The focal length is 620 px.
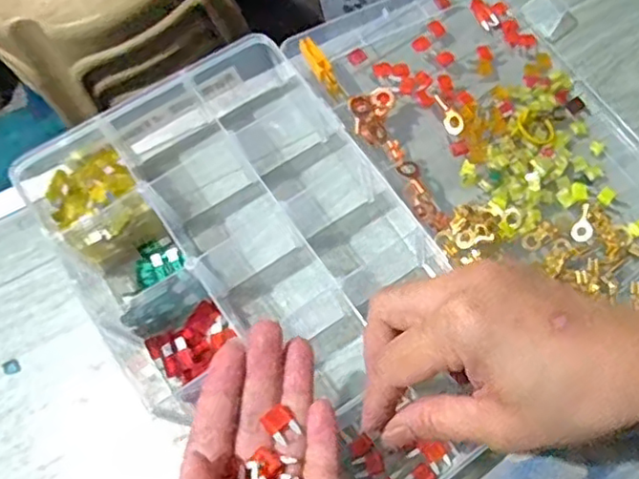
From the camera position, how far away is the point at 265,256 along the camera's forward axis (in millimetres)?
402

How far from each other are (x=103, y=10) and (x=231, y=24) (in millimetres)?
179

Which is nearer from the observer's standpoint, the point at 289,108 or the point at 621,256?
the point at 621,256

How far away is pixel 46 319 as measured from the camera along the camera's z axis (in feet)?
1.35

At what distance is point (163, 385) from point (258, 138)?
16.5 centimetres

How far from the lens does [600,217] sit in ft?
1.16

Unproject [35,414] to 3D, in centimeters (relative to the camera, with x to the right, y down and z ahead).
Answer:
(-15.1, 9.8, 39.0)

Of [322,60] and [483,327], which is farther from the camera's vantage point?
[322,60]

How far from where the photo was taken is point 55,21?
88.5 cm

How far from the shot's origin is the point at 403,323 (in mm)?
264

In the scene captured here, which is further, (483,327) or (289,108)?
(289,108)

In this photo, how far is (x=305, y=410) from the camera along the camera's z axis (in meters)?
0.28

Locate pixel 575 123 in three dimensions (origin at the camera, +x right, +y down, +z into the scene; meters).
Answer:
(0.169, -0.078, 0.389)

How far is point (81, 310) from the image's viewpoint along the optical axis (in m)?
0.41

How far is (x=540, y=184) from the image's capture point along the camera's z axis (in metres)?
0.36

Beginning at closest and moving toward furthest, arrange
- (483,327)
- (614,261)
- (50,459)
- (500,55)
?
(483,327) → (614,261) → (50,459) → (500,55)

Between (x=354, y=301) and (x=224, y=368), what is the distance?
0.11 meters

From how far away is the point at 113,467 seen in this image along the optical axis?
368 mm

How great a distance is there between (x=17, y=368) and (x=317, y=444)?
0.692 feet

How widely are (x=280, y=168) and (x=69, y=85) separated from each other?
2.090ft

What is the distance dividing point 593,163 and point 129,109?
284mm

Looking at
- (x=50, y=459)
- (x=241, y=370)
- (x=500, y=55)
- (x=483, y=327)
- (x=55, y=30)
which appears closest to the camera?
(x=483, y=327)

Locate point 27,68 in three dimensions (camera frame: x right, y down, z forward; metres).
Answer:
(-0.376, -0.230, 0.960)
